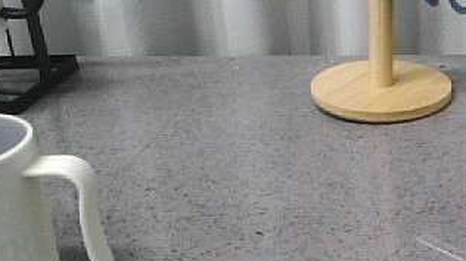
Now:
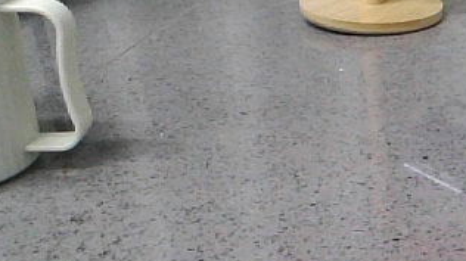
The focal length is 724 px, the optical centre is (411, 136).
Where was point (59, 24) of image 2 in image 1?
[81, 186]
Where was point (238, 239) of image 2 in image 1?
out of view
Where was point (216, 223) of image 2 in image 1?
out of view
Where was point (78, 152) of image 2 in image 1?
out of view
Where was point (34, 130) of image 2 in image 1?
out of view
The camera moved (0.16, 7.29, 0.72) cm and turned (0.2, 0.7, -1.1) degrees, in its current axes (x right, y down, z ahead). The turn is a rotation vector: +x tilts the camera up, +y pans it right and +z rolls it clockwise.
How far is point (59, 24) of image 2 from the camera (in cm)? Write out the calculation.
Same point in image 1: (81, 186)
Lens distortion: small
With the camera's turn undone = (81, 186) rotated by (-0.2, -0.7, 1.1) degrees = (69, 182)
Shift in y = 182 - 24 = 158 px
Pixels from centre = 182 - 136 = 46 px
Depth = (focal length * move down - pixels from centre * move ahead) / shift = (724 * 7.29 - 46 * 0.72) / 158 = (5277.96 - 33.12) / 158 = 5244.84 / 158 = 33.2 cm
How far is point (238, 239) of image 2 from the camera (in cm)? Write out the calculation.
Same point in image 1: out of view, so can't triangulate
Estimated depth ~ 30.6 cm
